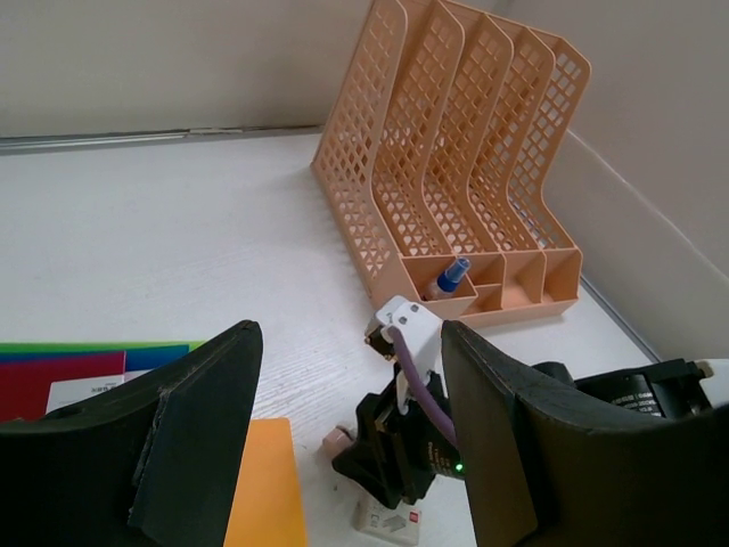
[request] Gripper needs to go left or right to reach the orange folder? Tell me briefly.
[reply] Confirmed: left.
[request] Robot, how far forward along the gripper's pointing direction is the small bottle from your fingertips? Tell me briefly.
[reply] Around 8.8in to go.
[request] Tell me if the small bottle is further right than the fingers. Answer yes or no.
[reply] Yes
